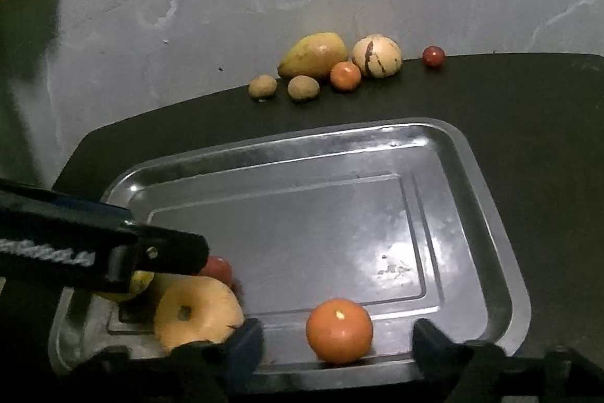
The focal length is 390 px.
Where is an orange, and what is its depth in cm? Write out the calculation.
Position in the image: (340, 331)
Opposite edges: (305, 332), (373, 332)
Apparent size = 373 - 305 = 68 px
Actual size ≈ 3.0 cm
Depth = focal length * actual size / apparent size = 390 * 3.0 / 68 = 17.2 cm
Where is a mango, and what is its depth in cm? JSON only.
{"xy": [314, 54], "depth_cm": 33.8}
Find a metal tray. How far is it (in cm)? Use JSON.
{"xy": [443, 143], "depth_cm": 26.9}
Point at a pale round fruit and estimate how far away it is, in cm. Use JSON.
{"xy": [376, 55], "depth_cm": 33.6}
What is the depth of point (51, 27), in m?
0.302
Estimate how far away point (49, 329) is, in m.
0.222
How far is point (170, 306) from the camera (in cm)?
17.3
